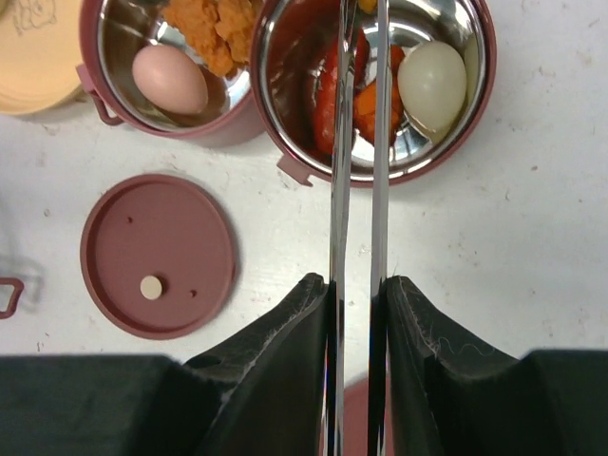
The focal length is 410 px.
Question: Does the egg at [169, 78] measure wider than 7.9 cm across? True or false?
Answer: false

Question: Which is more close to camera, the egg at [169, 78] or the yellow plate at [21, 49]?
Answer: the egg

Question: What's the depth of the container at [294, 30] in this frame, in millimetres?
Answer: 268 mm

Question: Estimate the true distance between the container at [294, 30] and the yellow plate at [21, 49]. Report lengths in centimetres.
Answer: 28.5 cm

